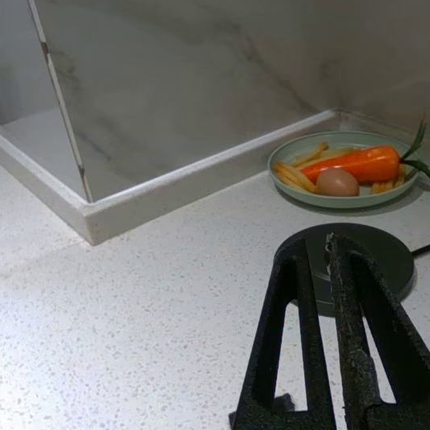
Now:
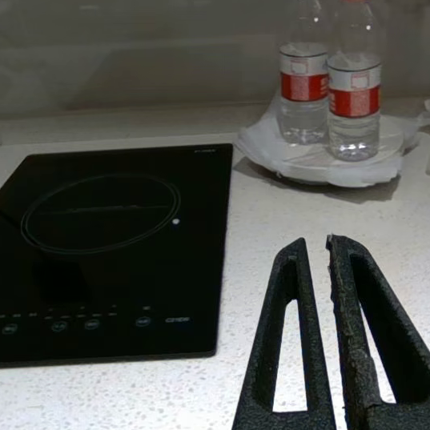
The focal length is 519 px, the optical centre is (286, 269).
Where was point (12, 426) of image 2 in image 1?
out of view
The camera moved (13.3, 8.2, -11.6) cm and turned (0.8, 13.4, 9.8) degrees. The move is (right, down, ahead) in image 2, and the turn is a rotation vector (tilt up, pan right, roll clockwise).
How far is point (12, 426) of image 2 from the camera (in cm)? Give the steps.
Same point in image 1: out of view, so can't triangulate
Estimated depth ≈ 39.5 cm
